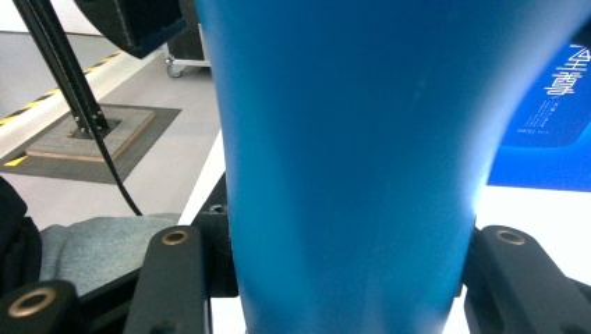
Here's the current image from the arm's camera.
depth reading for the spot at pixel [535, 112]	21.5 cm
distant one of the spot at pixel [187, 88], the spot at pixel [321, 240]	the spot at pixel [187, 88]
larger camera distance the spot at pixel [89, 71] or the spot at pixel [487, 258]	the spot at pixel [89, 71]
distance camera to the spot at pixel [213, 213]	8.2 cm
